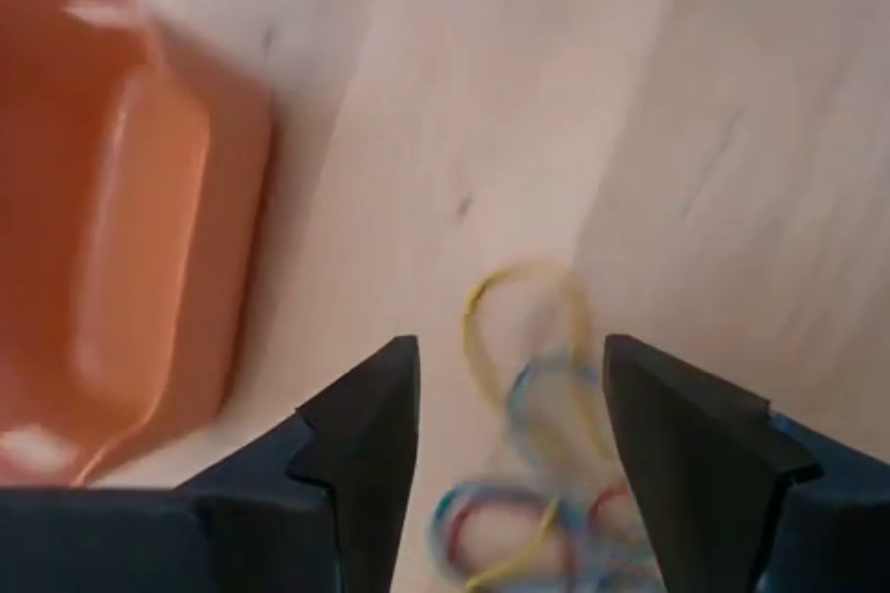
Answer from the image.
the orange basket at (70, 302) lateral displacement ... 17 cm to the left.
end effector to the orange basket at (70, 302) axial ... 12 cm.
